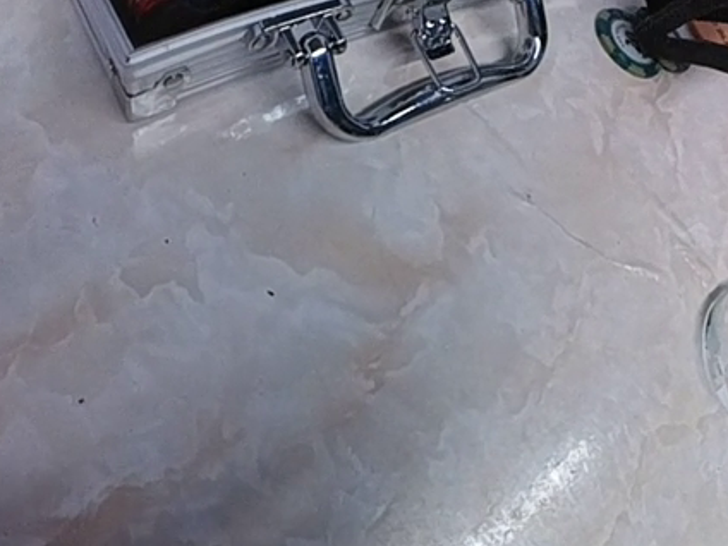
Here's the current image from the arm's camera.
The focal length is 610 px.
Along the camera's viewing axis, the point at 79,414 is 0.15 m out.
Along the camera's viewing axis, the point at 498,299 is 0.19 m out.
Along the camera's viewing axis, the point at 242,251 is 0.18 m out.
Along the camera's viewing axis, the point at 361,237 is 0.19 m out.
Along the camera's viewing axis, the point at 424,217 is 0.20 m out.
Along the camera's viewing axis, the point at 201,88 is 0.18 m out.
